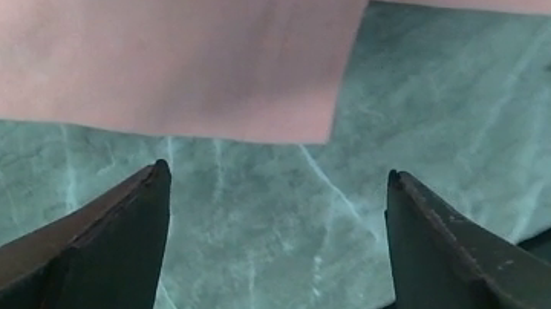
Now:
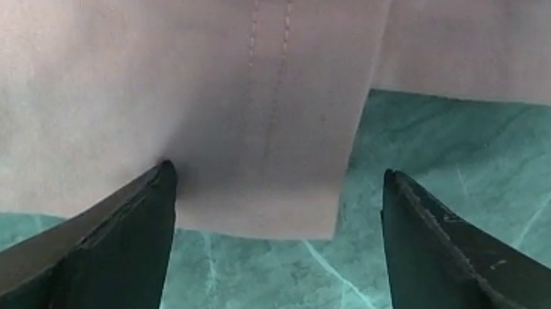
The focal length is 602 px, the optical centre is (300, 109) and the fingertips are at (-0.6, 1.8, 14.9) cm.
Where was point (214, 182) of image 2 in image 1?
[231, 89]
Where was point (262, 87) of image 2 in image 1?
out of view
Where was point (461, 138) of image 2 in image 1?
[434, 48]
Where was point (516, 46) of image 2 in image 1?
out of view
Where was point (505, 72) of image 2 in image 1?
out of view
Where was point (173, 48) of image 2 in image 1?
out of view
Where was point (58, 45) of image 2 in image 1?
out of view
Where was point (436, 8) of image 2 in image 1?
out of view
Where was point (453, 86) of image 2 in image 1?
out of view
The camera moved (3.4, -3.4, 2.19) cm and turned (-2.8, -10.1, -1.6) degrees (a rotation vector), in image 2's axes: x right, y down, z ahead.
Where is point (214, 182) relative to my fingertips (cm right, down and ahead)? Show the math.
Same point in image 1: (231, 89)
Lens distortion: small
Without the rotation = (231, 89) rotated by (2.8, 10.1, 1.6) degrees = (338, 59)
Disparity in x = 338 - 214 = 124 px
Pixels from centre = 338 - 300 = 38 px
Depth = (focal length · move right - pixels from centre · move ahead) / disparity = (602 · 3.4 - 38 · 2.19) / 124 = (2046.8 - 83.22) / 124 = 1963.58 / 124 = 15.8 cm
Right of the camera = (x - centre x) · depth / focal length = (214 - 300) · 15.8 / 602 = -2.3 cm
Down from the camera = (y - centre y) · depth / focal length = (182 - 109) · 15.8 / 602 = 1.9 cm
From the fingertips = (right, down, depth) - fingertips = (-2.3, 1.9, 15.8) - (-0.6, 1.8, 14.9) = (-1.7, 0.1, 0.9) cm
Between the fingers? yes
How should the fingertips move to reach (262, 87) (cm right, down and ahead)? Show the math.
Same point in image 1: out of view, so can't triangulate
Depth by eye ≈ 14.0 cm
Right of the camera = (x - centre x) · depth / focal length = (262 - 300) · 14.0 / 602 = -0.9 cm
Down from the camera = (y - centre y) · depth / focal length = (87 - 109) · 14.0 / 602 = -0.5 cm
From the fingertips = (right, down, depth) - fingertips = (-0.9, -0.5, 14.0) - (-0.6, 1.8, 14.9) = (-0.3, -2.3, -0.9) cm
Between the fingers? no
